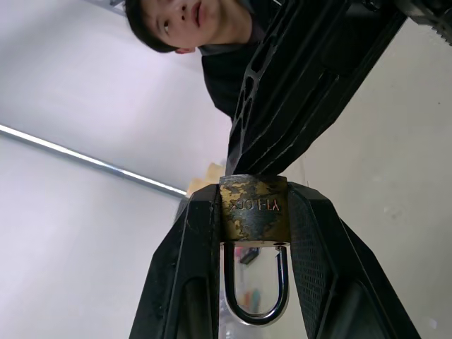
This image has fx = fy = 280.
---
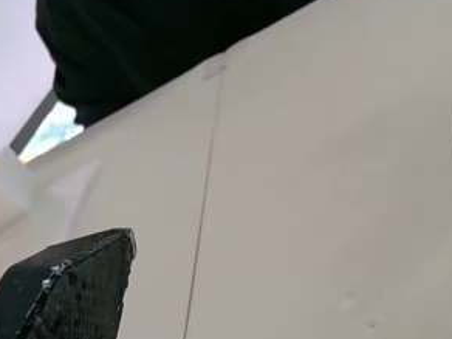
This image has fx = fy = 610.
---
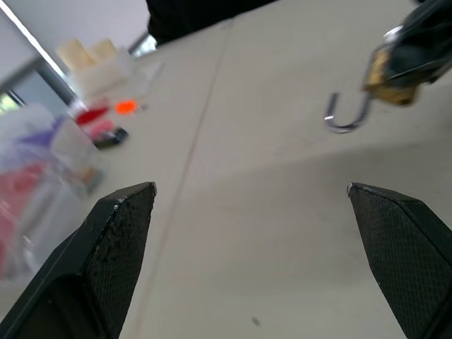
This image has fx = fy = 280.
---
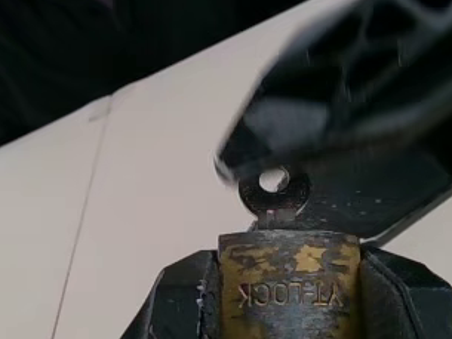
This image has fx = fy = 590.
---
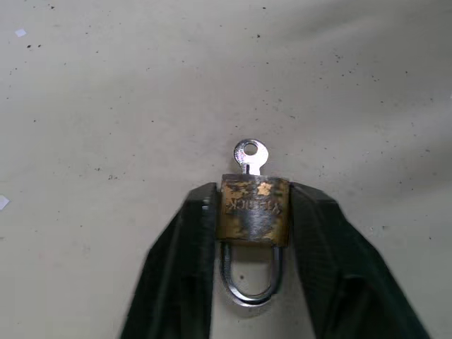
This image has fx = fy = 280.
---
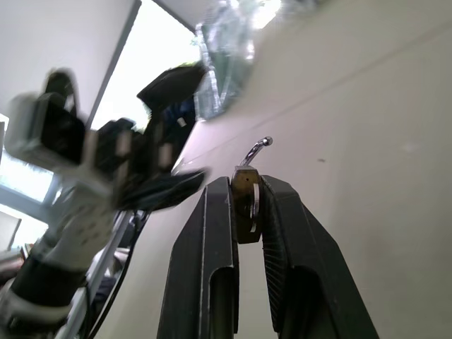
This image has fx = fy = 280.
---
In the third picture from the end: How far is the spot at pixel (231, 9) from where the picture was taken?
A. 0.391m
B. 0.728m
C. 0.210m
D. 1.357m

B.

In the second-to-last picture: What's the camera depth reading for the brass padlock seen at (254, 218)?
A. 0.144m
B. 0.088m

B.

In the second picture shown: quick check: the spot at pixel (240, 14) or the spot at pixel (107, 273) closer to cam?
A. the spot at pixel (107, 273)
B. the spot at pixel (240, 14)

A.

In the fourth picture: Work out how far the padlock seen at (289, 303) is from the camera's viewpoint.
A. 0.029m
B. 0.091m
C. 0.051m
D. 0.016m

B.

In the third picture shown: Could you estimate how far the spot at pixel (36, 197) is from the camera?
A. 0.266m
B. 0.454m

A.

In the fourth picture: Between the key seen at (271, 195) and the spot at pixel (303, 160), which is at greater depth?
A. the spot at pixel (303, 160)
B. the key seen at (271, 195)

B.

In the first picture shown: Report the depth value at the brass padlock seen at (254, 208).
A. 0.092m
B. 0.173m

A.

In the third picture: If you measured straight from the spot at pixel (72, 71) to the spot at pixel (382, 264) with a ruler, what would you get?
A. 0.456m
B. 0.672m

B.

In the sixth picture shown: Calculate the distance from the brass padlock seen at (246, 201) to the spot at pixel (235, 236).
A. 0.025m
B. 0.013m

A.

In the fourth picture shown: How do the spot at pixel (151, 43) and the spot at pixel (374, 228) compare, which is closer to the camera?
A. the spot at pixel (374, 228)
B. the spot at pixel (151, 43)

A.

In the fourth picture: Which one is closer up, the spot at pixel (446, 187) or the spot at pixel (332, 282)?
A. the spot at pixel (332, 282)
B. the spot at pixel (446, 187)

A.

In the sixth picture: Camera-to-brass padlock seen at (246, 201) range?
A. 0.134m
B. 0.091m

B.

